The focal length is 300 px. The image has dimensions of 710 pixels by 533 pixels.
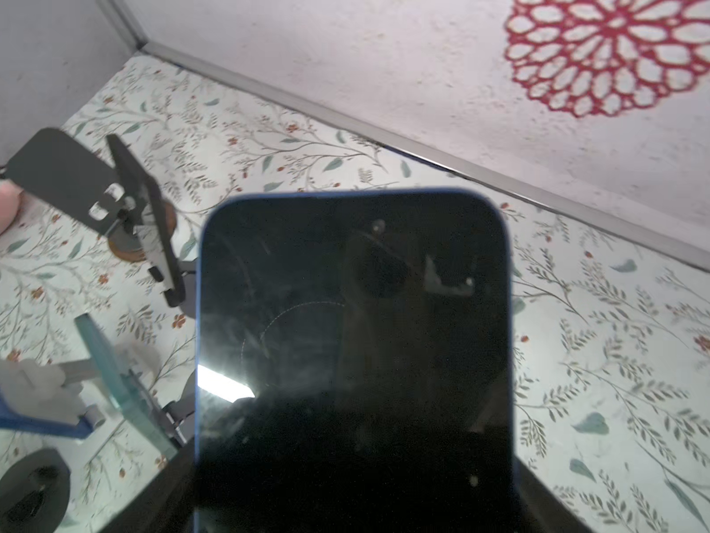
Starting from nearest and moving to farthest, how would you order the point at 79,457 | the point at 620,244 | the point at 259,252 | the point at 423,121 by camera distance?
1. the point at 259,252
2. the point at 79,457
3. the point at 620,244
4. the point at 423,121

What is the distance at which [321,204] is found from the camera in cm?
7.0

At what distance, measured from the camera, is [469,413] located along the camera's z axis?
6.9 cm

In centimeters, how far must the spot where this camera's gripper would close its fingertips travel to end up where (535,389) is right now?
28.7

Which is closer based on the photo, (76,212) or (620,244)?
(76,212)

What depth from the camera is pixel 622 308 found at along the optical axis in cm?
32.6

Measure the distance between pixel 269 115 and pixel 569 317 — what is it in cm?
47.2

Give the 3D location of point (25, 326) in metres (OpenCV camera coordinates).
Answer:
(-0.417, 0.071, 0.365)

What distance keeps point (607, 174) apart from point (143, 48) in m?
0.80

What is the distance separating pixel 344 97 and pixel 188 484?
0.48 meters

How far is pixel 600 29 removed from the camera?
0.25m

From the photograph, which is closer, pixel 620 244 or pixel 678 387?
pixel 678 387

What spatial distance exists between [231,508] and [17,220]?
0.60m

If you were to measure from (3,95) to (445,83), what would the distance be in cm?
68.3

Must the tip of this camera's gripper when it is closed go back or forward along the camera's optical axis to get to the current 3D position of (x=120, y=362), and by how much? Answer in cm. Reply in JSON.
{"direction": "forward", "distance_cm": 7.9}

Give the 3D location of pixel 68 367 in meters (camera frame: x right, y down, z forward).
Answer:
(-0.263, 0.086, 0.267)

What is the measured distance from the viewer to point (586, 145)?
1.109ft

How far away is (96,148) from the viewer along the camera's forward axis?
45.7 centimetres

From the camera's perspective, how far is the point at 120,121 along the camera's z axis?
1.557 ft

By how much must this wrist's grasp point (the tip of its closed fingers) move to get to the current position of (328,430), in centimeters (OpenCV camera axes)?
(-0.3, -1.2, -2.5)

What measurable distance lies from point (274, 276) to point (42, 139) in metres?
0.38

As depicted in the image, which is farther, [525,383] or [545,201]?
[545,201]

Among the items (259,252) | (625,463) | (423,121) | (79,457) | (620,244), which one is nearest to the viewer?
(259,252)

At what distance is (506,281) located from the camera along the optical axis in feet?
0.22

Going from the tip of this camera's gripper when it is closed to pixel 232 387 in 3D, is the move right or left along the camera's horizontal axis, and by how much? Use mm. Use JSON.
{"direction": "left", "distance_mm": 26}

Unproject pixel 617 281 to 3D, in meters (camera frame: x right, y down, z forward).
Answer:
(0.290, 0.015, 0.337)

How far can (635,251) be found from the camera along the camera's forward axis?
0.35 metres
